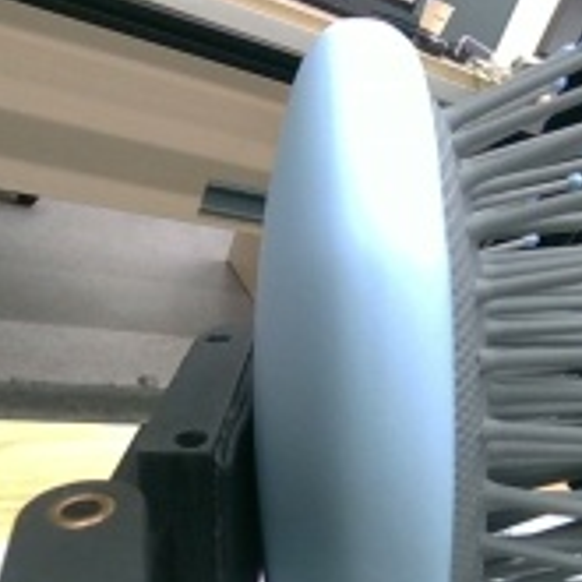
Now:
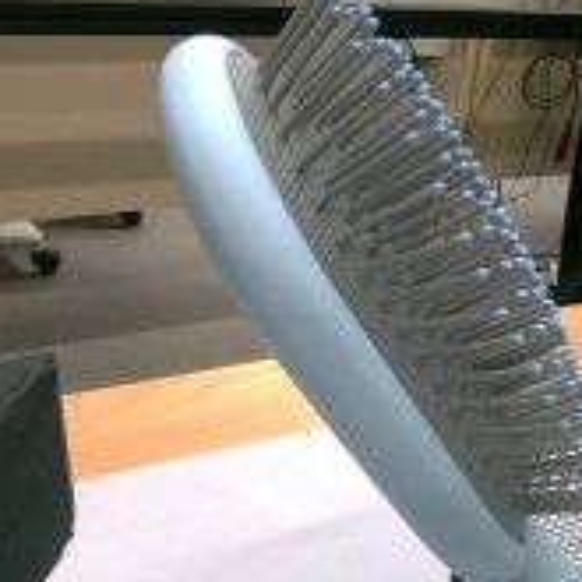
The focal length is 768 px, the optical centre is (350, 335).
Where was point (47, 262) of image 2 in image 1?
out of view
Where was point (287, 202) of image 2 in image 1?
moved
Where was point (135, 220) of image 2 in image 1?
[29, 201]
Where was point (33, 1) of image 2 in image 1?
out of view
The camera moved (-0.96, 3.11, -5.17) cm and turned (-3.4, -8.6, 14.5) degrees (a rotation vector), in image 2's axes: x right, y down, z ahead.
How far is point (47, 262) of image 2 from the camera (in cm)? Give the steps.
Same point in image 1: out of view, so can't triangulate
Estimated depth ≈ 178.5 cm
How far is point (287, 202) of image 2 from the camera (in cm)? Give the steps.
Same point in image 1: it moved, so can't triangulate
Estimated depth ≈ 10.5 cm
